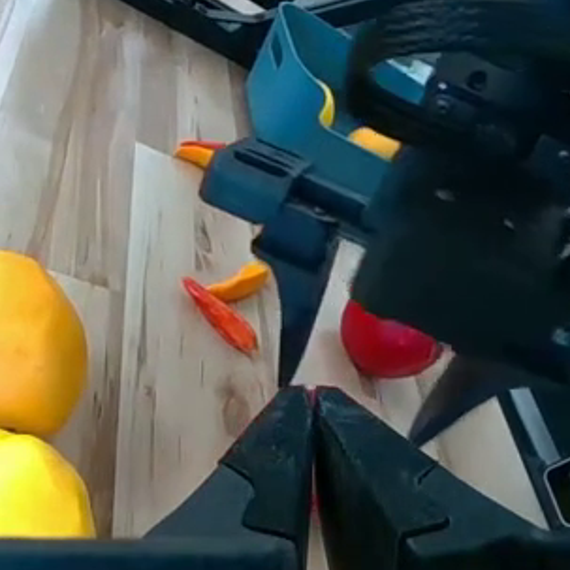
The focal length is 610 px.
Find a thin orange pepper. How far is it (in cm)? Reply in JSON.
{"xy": [224, 318], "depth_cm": 34.9}
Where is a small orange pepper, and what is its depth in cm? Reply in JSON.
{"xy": [241, 286], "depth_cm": 37.5}
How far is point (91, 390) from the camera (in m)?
0.28
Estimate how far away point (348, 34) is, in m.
0.59
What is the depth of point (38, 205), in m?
0.33
